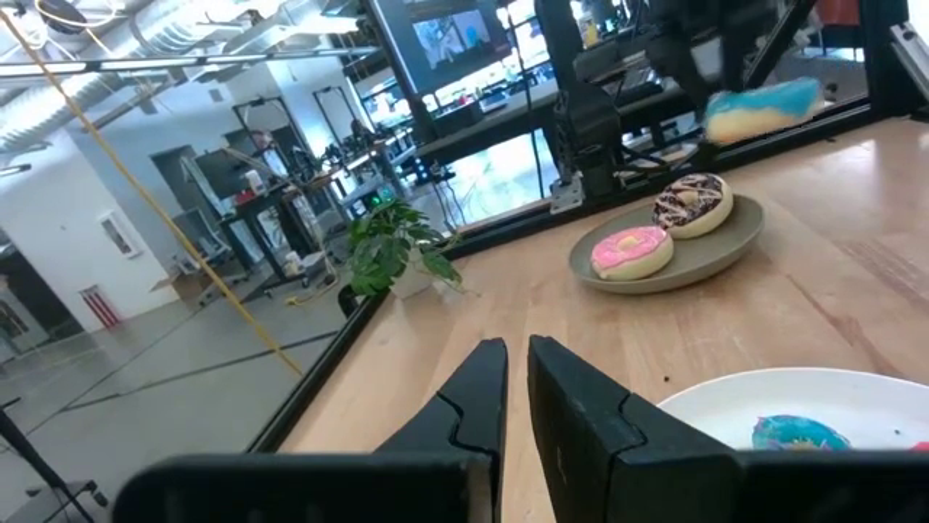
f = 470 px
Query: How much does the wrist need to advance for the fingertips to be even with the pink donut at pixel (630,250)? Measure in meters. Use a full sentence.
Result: To be level with the pink donut at pixel (630,250), the gripper must still advance 0.349m.
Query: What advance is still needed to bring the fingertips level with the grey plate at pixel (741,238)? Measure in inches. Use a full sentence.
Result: Along the gripper's pointing direction, the grey plate at pixel (741,238) lies ahead of the fingertips by 13.0in.
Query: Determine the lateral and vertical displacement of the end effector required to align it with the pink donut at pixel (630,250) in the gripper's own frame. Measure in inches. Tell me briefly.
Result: You'd move 5.9in right and 3.5in down.
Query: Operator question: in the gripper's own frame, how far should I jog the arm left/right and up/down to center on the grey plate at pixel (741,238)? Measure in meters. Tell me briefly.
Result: It's 0.248m right and 0.071m down.
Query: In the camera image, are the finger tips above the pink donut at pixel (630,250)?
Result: No.
